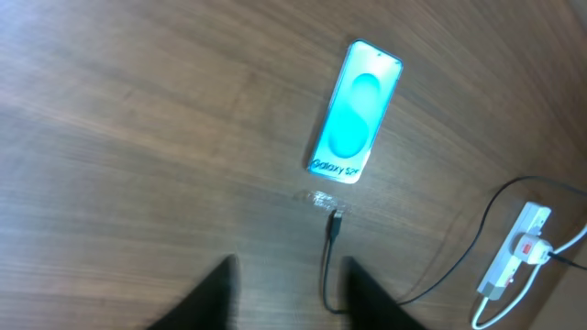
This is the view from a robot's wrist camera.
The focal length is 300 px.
From this vantage point, how far off is the phone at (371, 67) in metres?
~0.310 m.
Where do I need to move, side to side and up and down, to be pointing at the phone in metres?
Right 0.082 m, then up 0.028 m.
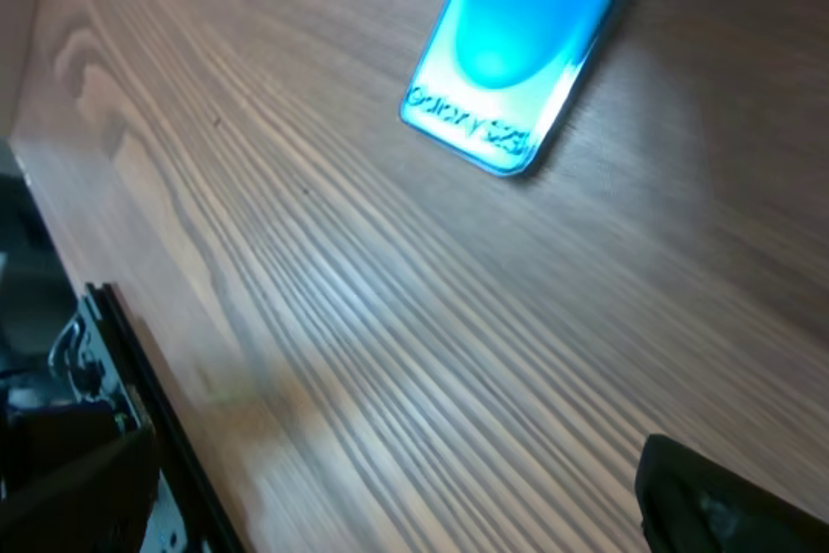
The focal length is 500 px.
From this vantage point, how far off is the phone at (507, 51) in metres?
~0.190 m.
Where do I need to move, side to side and up and down, to be pointing at the phone at (507, 51) in metres?
Right 0.040 m, then up 0.070 m.
